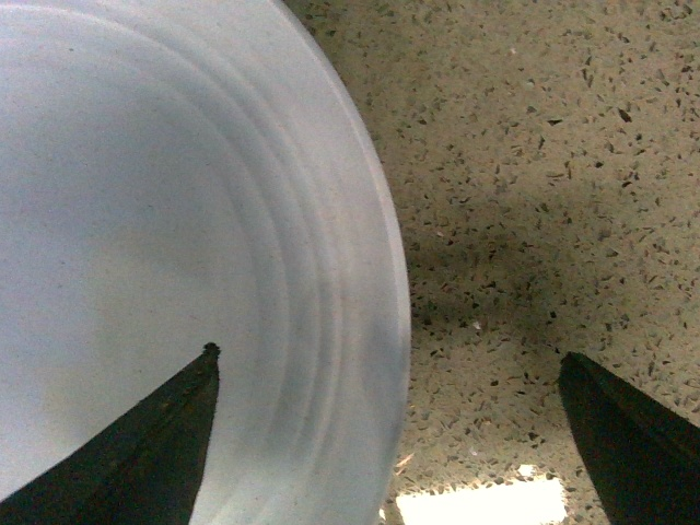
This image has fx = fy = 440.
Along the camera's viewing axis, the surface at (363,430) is 0.100 m out.
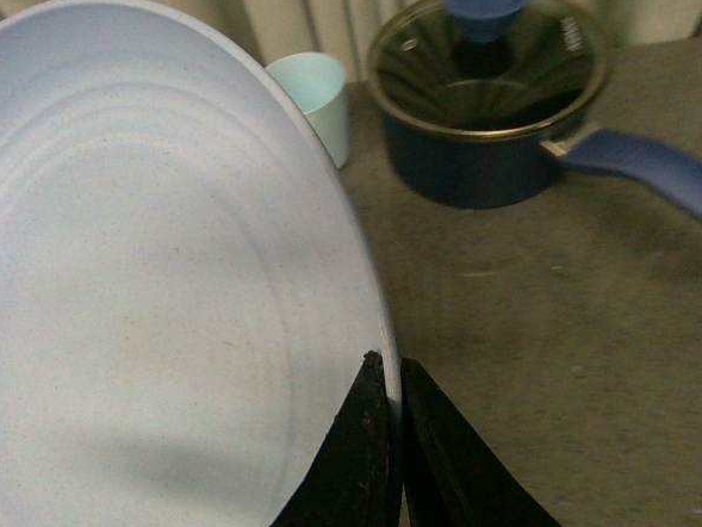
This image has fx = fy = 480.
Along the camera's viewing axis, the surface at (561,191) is 0.379 m out.
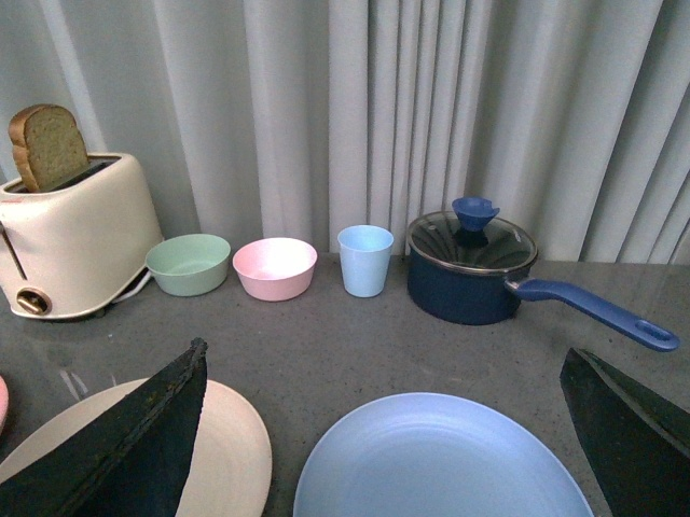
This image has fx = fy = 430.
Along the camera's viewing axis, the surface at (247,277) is 0.570 m out.
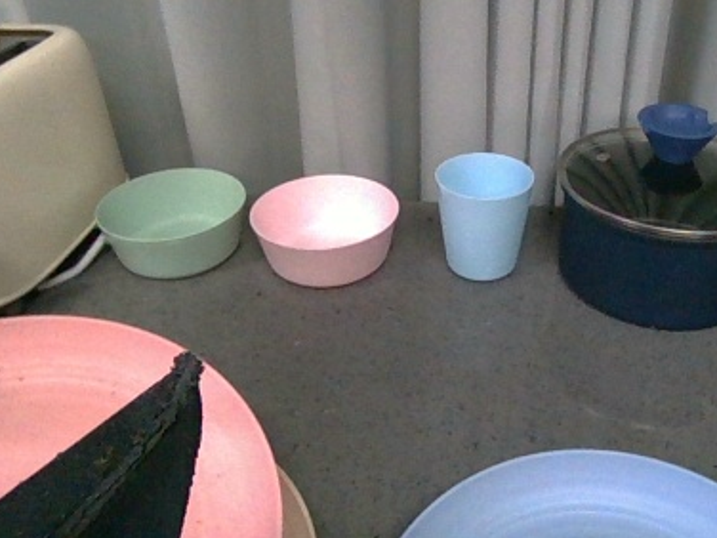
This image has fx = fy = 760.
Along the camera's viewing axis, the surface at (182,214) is 0.682 m out.
